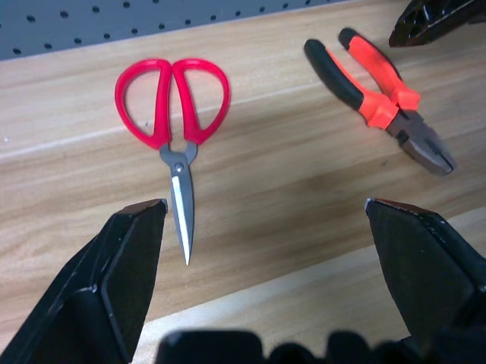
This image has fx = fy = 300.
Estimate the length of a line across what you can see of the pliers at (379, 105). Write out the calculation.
True size ~ 4.2 cm
Opposite edges: (366, 119), (403, 82)
Size in pixels = sqrt((403 - 366)**2 + (119 - 82)**2) = 52 px
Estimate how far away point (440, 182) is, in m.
0.21
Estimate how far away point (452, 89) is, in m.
0.25
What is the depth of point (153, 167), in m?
0.21
